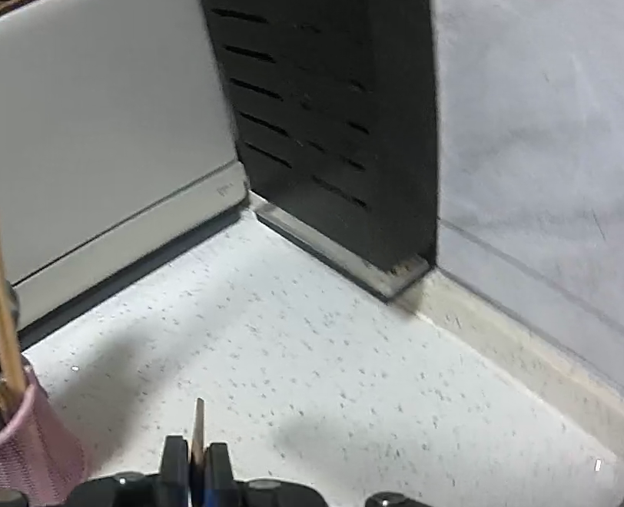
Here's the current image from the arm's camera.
From the lens, the holder near column 31, row 455 is about 313 mm away.
The actual distance between point column 411, row 366 and the holder near column 31, row 455 is close to 277 mm.
The estimated depth of point column 373, row 432 from the camera is 383 mm.
distance from point column 456, row 311 to point column 373, row 432 is roughly 111 mm
